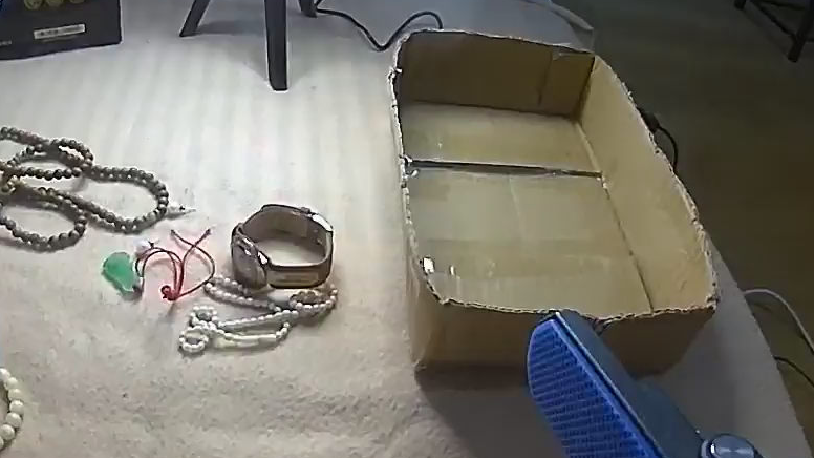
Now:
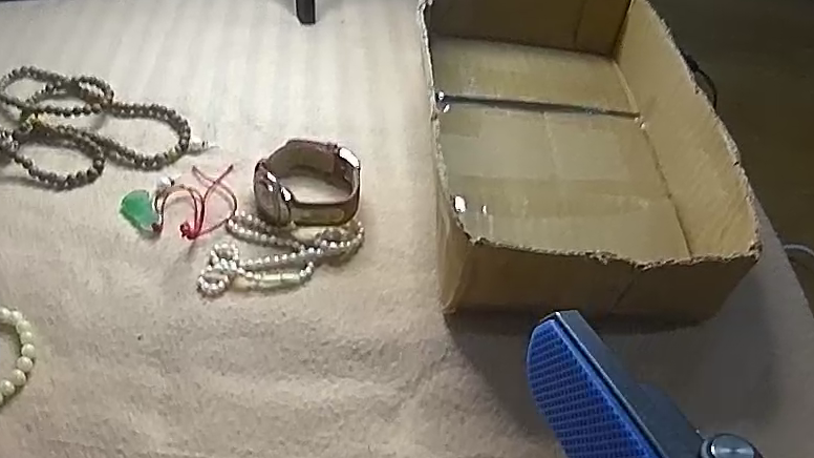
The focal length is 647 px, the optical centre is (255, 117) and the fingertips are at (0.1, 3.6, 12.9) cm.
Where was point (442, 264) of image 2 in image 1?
[412, 324]
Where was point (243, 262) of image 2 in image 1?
[222, 323]
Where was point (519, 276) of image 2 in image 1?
[486, 334]
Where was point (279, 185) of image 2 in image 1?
[255, 249]
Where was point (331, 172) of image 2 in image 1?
[305, 237]
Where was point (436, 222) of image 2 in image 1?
[406, 284]
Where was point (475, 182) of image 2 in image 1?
[443, 244]
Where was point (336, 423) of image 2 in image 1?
out of view
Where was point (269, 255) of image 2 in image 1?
[246, 316]
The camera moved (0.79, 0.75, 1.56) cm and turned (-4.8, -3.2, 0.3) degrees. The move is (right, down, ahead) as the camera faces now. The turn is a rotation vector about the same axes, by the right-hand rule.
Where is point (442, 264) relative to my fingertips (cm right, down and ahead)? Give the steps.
In image 1: (412, 324)
Lens distortion: small
With the camera's turn undone = (412, 324) rotated by (4.8, 3.2, -0.3) degrees = (448, 267)
Parallax in x = 448 - 442 = 6 px, too small to triangulate
Depth by eye ≈ 30.3 cm
Right of the camera ≈ 9.2 cm
Down from the camera ≈ 7.2 cm
Offset = (right, down, depth) - fingertips = (9.2, 7.2, 30.3) - (0.1, 3.6, 12.9) = (9.1, 3.6, 17.4) cm
Is that point where the fingertips would close? no
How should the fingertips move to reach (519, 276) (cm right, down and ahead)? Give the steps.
In image 1: (486, 334)
Lens distortion: too large to triangulate
Depth by eye ≈ 26.4 cm
Right of the camera ≈ 11.7 cm
Down from the camera ≈ 7.0 cm
Offset = (right, down, depth) - fingertips = (11.7, 7.0, 26.4) - (0.1, 3.6, 12.9) = (11.6, 3.4, 13.5) cm
Is that point where the fingertips would close? no
